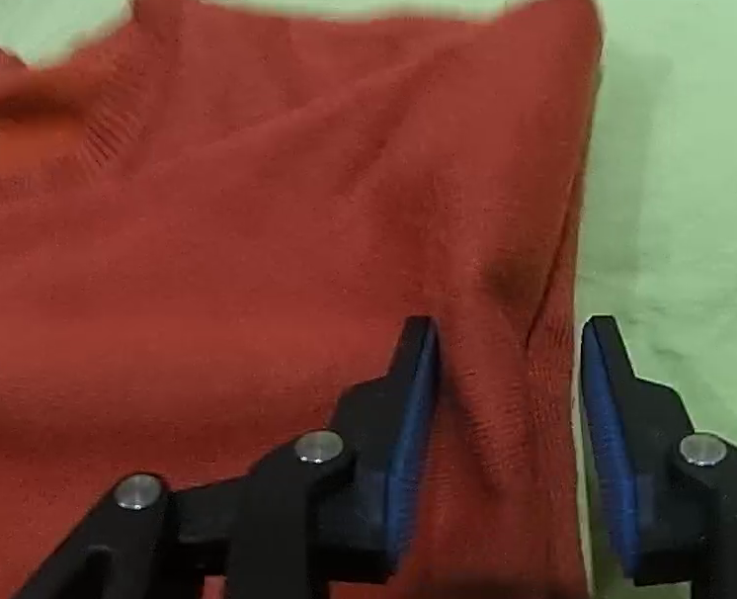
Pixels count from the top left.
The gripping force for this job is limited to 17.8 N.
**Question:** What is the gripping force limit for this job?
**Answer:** 17.8 N

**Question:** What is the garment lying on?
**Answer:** It is lying on a light green surface.

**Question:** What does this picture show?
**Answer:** A black gripper with blue pads on its inner faces is positioned over a red knitted garment lying on a light green surface.

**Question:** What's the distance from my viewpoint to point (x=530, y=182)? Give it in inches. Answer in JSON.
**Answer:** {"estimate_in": 4.6}

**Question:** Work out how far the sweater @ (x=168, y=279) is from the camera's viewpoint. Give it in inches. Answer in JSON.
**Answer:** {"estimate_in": 5.7}

